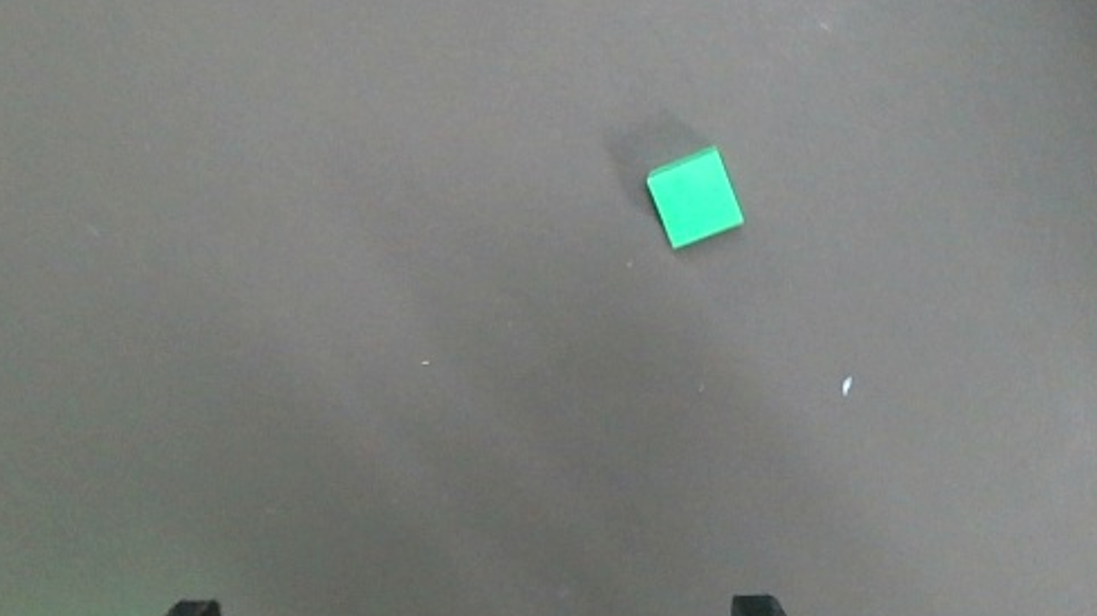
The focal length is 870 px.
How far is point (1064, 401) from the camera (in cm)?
43.3
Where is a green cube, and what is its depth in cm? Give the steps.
Pixel: (691, 187)
Endpoints: (680, 160), (709, 235)
Apparent span = sqrt((709 - 680)**2 + (235 - 160)**2) = 80 px
Real span ~ 3.8 cm
Distance from the camera = focal length * real span / apparent span = 870 * 3.8 / 80 = 41.3 cm
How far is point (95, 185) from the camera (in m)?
0.493
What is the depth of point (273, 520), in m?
0.535
